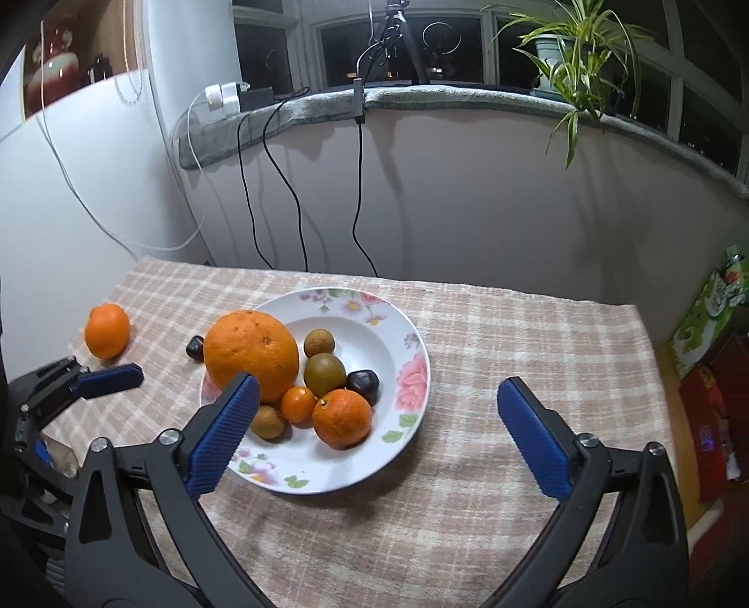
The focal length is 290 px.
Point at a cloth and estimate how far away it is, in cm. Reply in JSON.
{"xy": [438, 526], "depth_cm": 13.4}
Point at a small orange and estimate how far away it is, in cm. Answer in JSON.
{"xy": [297, 401], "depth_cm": 18.6}
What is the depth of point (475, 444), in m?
0.175
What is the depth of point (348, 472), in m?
0.146
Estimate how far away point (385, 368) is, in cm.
21.4
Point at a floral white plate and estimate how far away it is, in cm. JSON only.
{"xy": [373, 334], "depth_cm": 23.5}
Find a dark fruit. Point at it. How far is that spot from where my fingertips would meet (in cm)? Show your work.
Where the fingertips would meet: at (379, 374), depth: about 12.9 cm
Dark fruit: at (365, 383), depth: about 19.8 cm
Forward = object depth - fingertip depth = 19.8 - 12.9 = 6.9 cm
Right of the fingertips: about -0.9 cm
Down from the fingertips: about 2.6 cm
Distance = sqrt(forward^2 + right^2 + down^2) = sqrt(6.9^2 + (-0.9)^2 + 2.6^2) = 7.4 cm
